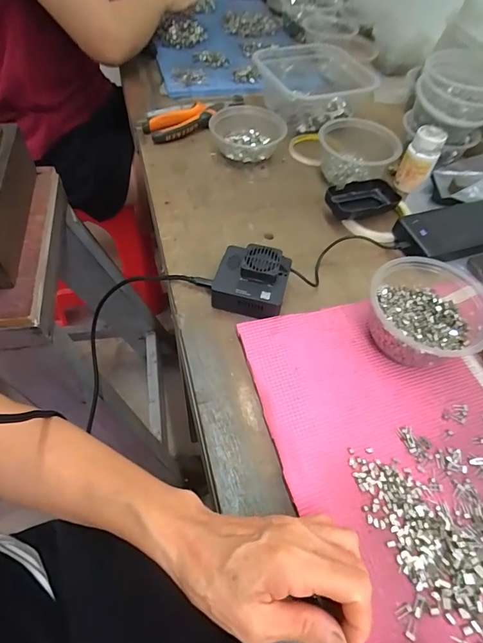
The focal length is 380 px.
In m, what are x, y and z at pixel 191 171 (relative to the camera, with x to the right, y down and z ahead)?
(-0.075, -0.222, 0.566)

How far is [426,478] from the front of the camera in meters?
0.327

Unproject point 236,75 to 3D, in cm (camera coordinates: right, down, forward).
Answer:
(-0.9, -44.6, 69.3)

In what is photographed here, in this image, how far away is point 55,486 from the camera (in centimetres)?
27.6

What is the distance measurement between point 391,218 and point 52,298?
47.8 cm

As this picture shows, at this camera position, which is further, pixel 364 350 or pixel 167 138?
pixel 167 138

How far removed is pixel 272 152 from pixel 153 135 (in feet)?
0.603

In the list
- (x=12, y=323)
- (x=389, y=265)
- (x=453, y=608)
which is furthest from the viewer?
(x=12, y=323)

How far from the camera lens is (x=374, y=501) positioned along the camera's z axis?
0.313 metres

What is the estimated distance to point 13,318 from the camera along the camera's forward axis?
0.446 m

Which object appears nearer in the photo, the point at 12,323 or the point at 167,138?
the point at 12,323

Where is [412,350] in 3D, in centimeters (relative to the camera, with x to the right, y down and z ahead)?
(15.9, 2.7, 35.6)

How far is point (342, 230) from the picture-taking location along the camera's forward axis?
519mm

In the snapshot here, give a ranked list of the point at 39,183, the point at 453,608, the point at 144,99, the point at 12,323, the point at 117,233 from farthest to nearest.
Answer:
the point at 117,233 > the point at 144,99 > the point at 39,183 > the point at 12,323 > the point at 453,608

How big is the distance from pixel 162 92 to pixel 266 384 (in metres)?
0.587

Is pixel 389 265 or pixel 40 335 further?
pixel 40 335

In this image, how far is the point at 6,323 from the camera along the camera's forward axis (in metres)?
0.449

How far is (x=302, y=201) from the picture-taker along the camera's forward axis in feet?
1.752

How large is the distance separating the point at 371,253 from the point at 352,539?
1.123 feet

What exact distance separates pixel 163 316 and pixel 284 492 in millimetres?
954

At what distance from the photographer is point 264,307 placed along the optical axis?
0.405 metres

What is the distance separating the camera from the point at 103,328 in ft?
3.314

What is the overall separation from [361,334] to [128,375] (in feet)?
2.955
